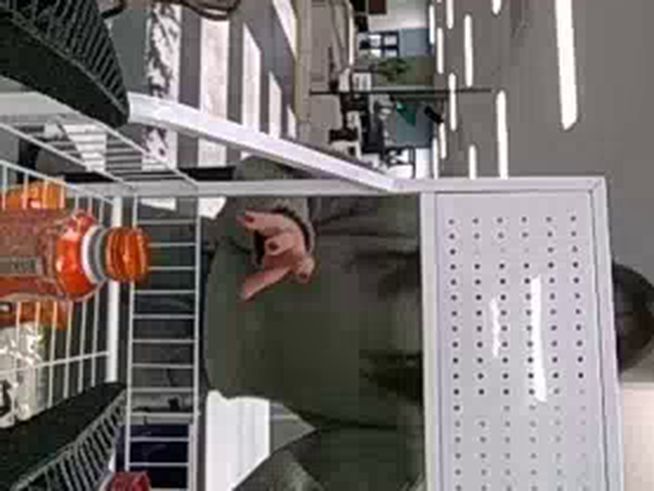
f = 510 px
the depth at the surface at (567, 433)?
A: 1.6 ft
B: 0.3 ft
C: 0.9 ft
D: 0.5 ft
A
Estimate how far the surface at (567, 433) lies from the surface at (173, 10) in the physical scene.
A: 16.6 ft
B: 9.8 ft
B
How much extra depth does the surface at (152, 86) have over the surface at (227, 404)?
A: 1.1 ft
B: 2.1 ft
C: 4.1 ft
D: 7.9 ft
C
